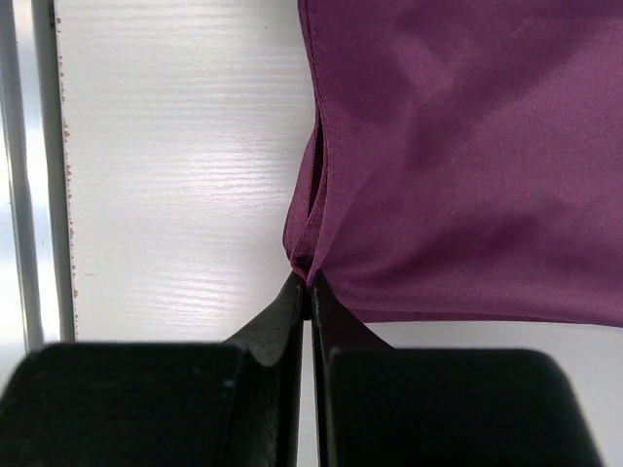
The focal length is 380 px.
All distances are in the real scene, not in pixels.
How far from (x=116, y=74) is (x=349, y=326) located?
169 mm

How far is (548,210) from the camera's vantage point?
0.173m

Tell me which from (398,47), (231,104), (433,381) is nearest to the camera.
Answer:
(433,381)

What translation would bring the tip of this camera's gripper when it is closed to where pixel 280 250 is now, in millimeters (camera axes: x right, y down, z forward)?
(-14, -9, 46)

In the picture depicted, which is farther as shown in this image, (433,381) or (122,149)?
(122,149)

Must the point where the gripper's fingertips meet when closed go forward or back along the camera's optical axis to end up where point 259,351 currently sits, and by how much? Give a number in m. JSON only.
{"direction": "back", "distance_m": 0.077}

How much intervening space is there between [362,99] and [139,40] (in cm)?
11.0

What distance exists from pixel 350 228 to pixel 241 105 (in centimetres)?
8.0

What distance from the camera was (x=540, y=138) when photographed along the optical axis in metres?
0.169

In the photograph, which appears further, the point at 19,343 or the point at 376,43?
the point at 19,343

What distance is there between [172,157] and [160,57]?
4.7 centimetres

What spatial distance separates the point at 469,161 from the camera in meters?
0.171

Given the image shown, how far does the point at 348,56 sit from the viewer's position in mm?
165

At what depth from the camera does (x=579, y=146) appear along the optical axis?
17.0 centimetres

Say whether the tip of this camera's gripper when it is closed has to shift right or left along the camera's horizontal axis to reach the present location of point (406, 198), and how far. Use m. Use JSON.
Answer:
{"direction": "right", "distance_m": 0.045}

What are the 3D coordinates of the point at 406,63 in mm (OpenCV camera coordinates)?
(41, -74, 165)

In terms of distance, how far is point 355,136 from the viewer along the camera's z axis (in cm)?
16.7

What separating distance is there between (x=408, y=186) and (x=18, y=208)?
19.2 cm

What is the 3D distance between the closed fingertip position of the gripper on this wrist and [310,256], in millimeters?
10

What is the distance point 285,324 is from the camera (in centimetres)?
9.1

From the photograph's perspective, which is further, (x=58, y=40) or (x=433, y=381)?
(x=58, y=40)

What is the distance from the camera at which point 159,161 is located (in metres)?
0.188

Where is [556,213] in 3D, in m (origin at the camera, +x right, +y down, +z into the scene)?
(0.112, -0.009, 0.173)

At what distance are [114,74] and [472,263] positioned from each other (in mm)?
192

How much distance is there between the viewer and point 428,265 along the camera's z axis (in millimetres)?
176

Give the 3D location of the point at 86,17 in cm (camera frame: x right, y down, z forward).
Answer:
(-10.6, -10.1, 17.7)

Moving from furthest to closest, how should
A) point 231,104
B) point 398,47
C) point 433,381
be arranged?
point 231,104 > point 398,47 > point 433,381
